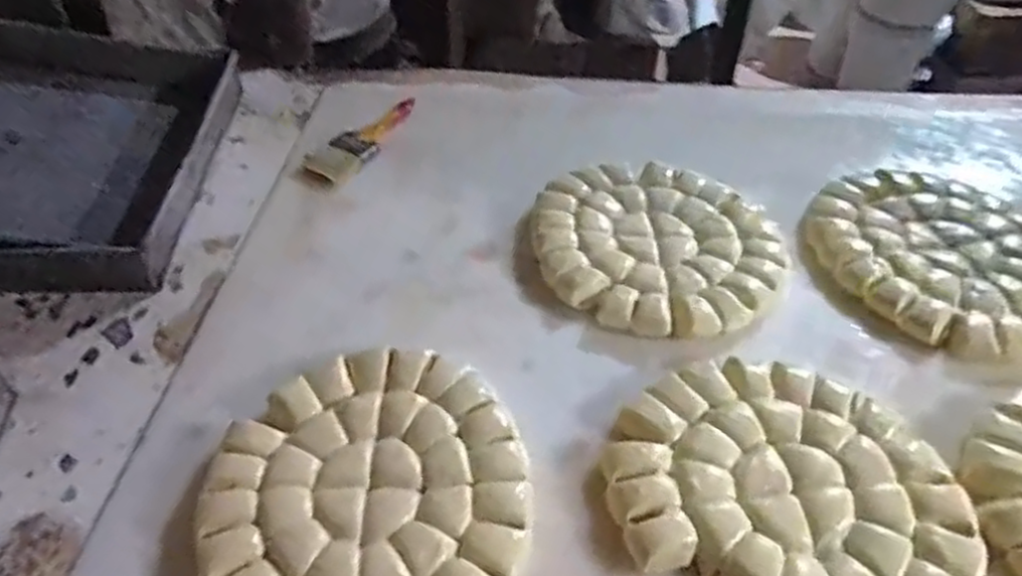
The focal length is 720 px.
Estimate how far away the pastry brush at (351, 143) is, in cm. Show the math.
Edge pixels: (304, 172), (415, 99)
True size across the view ≈ 17.7 cm
Apparent size = √((415 − 304)² + (172 − 99)²) = 133 px
Distance from the camera = focal length × true size ÷ apparent size = 720 × 17.7 ÷ 133 = 95.8 cm
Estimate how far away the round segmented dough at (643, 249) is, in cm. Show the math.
Edge pixels: (532, 249), (787, 249)
True size across the view ≈ 28.8 cm
Apparent size = 787 − 532 = 255 px
Distance from the camera = focal length × true size ÷ apparent size = 720 × 28.8 ÷ 255 = 81.3 cm
